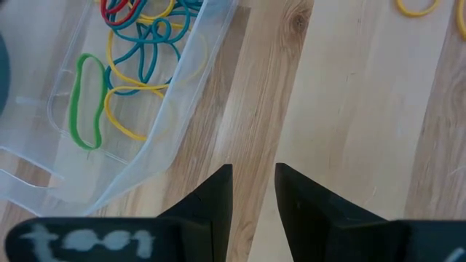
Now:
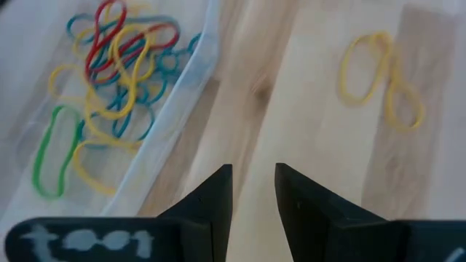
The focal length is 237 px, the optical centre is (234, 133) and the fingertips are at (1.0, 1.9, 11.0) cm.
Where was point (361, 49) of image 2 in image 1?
out of view
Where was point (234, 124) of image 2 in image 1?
[268, 58]
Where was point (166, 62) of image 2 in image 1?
out of view
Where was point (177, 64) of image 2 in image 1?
out of view
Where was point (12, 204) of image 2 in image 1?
[57, 156]
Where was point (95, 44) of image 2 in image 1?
out of view
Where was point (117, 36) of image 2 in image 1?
out of view
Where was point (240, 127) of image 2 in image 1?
[276, 60]
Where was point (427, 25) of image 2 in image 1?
out of view
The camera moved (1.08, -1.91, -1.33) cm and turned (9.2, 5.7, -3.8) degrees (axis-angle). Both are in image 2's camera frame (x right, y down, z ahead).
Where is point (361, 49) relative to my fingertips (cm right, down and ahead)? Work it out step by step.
Match in image 1: out of view, so can't triangulate
Depth ≈ 20.3 cm
Right of the camera ≈ 11.0 cm
Down from the camera ≈ -7.3 cm
Offset = (right, down, depth) − fingertips = (11.0, -7.3, 20.3) − (1.0, 1.9, 11.0) = (10.0, -9.2, 9.3) cm
Between the fingers? no
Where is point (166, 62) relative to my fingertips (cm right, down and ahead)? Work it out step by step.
Match in image 1: out of view, so can't triangulate
Depth ≈ 20.4 cm
Right of the camera = (x − centre x) × depth ÷ focal length = (166 − 234) × 20.4 ÷ 237 = -5.9 cm
Down from the camera = (y − centre y) × depth ÷ focal length = (62 − 133) × 20.4 ÷ 237 = -6.1 cm
Offset = (right, down, depth) − fingertips = (-5.9, -6.1, 20.4) − (1.0, 1.9, 11.0) = (-6.9, -8.0, 9.4) cm
Between the fingers? no
